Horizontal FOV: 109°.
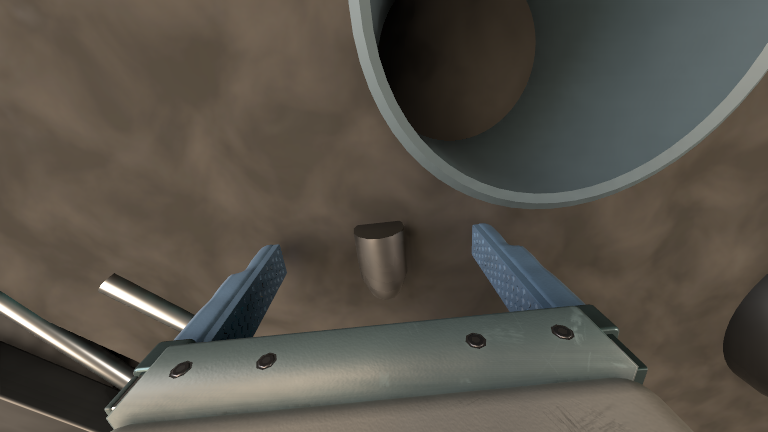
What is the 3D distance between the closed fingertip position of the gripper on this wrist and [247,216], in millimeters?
80

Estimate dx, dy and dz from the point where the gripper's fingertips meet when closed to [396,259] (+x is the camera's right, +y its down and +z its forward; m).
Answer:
(0.011, 0.005, -0.006)

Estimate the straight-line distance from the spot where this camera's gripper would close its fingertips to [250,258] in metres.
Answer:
0.083

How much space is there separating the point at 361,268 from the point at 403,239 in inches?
1.20

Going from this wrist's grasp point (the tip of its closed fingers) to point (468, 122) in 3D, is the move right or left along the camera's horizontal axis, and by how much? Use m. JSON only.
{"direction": "right", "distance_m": 0.049}

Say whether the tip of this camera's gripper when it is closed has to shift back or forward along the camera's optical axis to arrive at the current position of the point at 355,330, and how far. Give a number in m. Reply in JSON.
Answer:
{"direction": "back", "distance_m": 0.090}

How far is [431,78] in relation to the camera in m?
0.140

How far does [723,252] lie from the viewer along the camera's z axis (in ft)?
0.601

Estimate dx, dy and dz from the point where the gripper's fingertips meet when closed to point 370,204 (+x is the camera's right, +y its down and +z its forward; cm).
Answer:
(-0.4, -2.6, 0.2)

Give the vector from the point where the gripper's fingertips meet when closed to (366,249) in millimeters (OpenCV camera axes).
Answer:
(-6, -1, -9)

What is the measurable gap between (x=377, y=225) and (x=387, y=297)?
0.147 ft

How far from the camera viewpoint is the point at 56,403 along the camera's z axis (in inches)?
7.87

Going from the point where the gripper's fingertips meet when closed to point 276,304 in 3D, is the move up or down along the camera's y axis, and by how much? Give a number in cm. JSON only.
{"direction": "down", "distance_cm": 4.1}

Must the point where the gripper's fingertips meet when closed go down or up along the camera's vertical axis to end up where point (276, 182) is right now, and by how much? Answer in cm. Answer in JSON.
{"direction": "up", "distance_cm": 3.9}

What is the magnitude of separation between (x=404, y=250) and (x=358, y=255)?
0.027 metres

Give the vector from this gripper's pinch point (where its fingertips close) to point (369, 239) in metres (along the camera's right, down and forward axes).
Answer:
(-0.004, -0.007, -0.013)

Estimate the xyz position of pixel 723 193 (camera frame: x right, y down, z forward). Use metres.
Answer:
(0.206, -0.014, 0.167)

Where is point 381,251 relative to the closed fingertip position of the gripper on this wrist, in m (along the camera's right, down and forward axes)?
(0.002, 0.000, -0.011)

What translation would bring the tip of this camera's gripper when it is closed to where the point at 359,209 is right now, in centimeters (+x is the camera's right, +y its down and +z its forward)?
(-1.1, -2.3, 0.3)

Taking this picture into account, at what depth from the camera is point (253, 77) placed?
0.453ft
